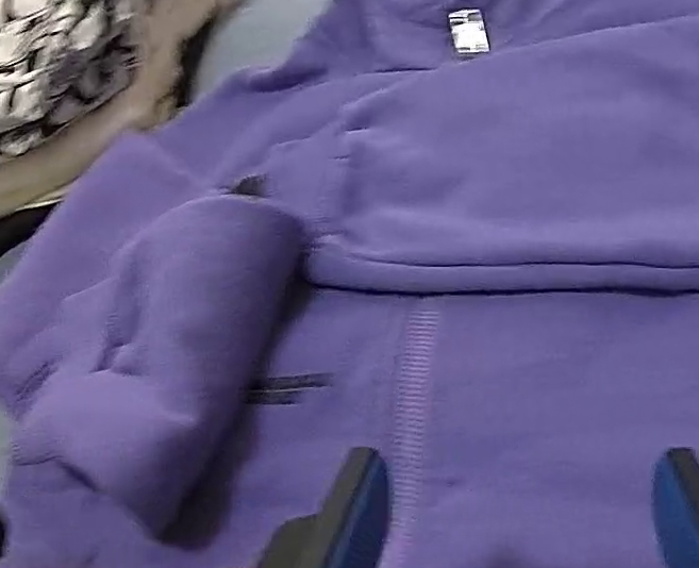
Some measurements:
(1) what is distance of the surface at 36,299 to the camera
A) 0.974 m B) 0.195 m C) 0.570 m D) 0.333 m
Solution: D
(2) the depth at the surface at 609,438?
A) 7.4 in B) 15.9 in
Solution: A
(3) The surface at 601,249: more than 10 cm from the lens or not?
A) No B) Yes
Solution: B
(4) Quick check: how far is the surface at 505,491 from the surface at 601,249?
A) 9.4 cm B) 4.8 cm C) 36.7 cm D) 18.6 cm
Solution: A
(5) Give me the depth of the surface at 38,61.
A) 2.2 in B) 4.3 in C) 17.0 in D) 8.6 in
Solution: C
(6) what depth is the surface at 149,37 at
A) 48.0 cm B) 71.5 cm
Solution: A
